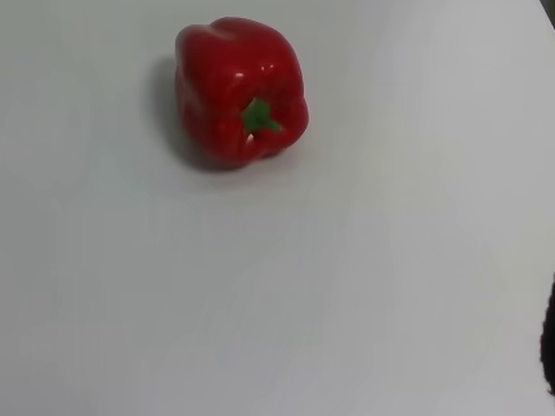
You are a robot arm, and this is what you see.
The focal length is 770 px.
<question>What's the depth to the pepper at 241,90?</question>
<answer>~42.0 cm</answer>
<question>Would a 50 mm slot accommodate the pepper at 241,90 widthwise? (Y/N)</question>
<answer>N</answer>
